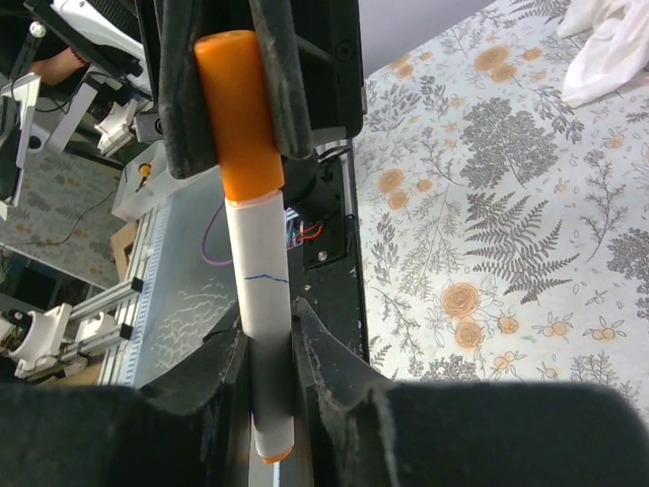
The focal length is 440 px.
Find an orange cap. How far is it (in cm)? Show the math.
Location: (226, 51)
Endpoints: (222, 32), (258, 196)
Span in the image = √((258 - 222)² + (196 - 32)²) = 168 px
Actual span ≈ 3.1 cm
Distance from the camera = focal length × actual span / span in the image = 440 × 3.1 / 168 = 8.1 cm
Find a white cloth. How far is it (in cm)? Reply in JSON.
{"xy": [635, 24], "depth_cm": 43.9}
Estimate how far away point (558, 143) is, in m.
0.49
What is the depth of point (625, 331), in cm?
37.0
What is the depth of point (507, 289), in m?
0.45
